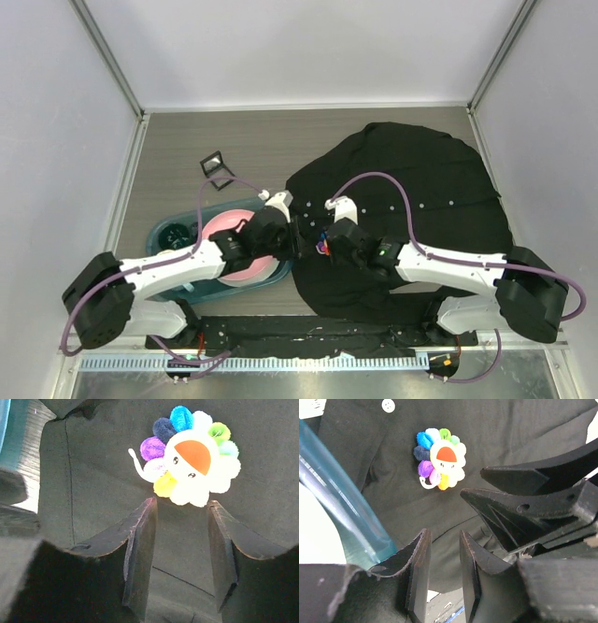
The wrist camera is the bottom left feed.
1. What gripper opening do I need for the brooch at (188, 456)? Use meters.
0.070m
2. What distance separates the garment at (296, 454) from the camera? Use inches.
7.3in
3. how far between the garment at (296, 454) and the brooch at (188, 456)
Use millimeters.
84mm
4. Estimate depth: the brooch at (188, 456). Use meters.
0.172m
